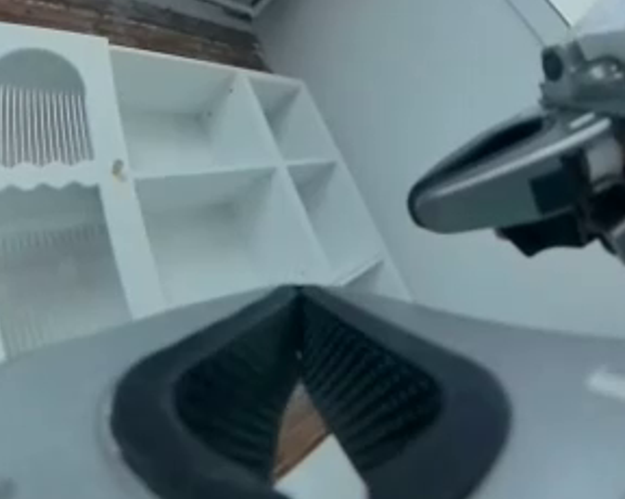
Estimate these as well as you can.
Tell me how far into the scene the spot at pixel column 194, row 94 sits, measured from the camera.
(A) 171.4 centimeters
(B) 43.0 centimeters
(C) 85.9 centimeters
(C) 85.9 centimeters
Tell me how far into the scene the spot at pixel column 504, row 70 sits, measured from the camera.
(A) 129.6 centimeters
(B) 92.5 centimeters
(B) 92.5 centimeters
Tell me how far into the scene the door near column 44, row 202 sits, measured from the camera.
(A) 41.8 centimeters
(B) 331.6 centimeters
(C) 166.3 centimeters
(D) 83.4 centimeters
(A) 41.8 centimeters
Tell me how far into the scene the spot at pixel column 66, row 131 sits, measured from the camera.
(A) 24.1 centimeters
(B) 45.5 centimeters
(B) 45.5 centimeters
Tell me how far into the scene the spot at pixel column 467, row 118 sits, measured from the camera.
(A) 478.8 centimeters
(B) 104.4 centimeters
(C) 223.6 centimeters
(B) 104.4 centimeters
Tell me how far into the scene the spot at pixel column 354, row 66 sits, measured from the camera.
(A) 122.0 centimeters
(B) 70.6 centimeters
(A) 122.0 centimeters
